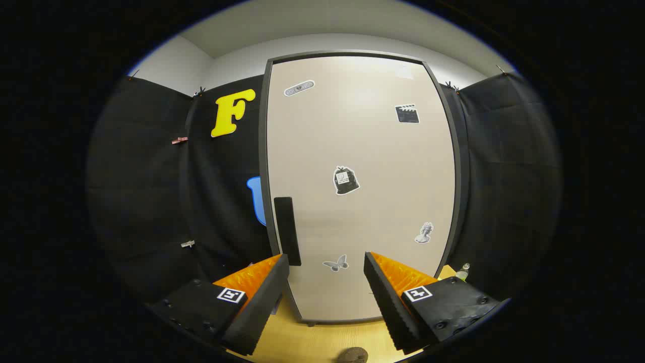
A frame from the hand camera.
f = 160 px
Along the camera's viewing axis, the closed cabinet door seen at (360, 191) is 27.6 centimetres out.
The depth of the spot at (287, 199) is 28.9 centimetres.
The spot at (370, 140) is at a depth of 26.5 centimetres.
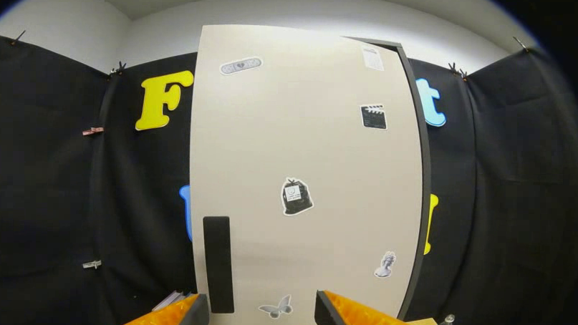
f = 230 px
Along the camera's viewing axis, the spot at (432, 115) is 94.7 centimetres out.
The depth of the spot at (128, 250) is 81.1 centimetres.
The spot at (148, 275) is at a depth of 81.2 centimetres.
